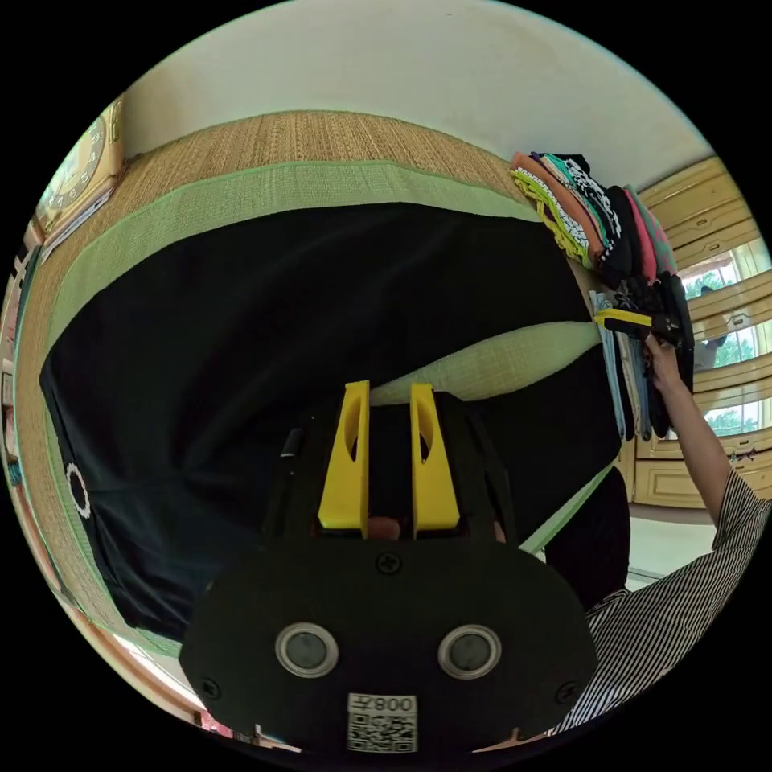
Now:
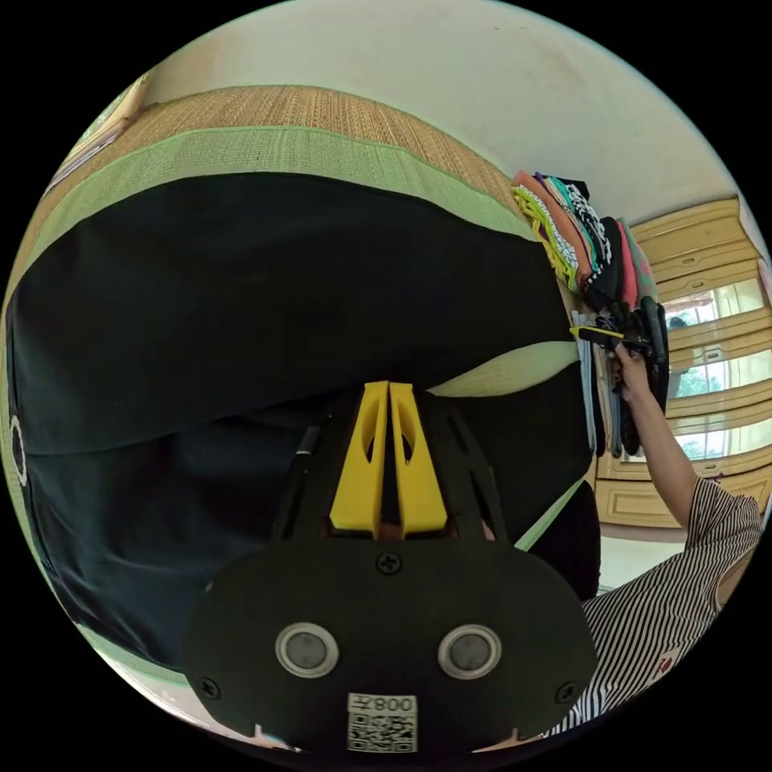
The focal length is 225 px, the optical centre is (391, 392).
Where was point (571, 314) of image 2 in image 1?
[588, 295]
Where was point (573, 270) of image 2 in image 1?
[584, 249]
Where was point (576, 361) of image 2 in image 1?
[598, 343]
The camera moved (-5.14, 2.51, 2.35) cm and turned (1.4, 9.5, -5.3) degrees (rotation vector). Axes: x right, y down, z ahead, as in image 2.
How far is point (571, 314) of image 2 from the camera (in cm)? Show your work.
Match in image 1: (588, 295)
Lens distortion: too large to triangulate
Depth by eye ≈ 62.9 cm
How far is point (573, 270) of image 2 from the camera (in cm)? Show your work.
Match in image 1: (584, 249)
Lens distortion: too large to triangulate
Depth by eye ≈ 55.1 cm
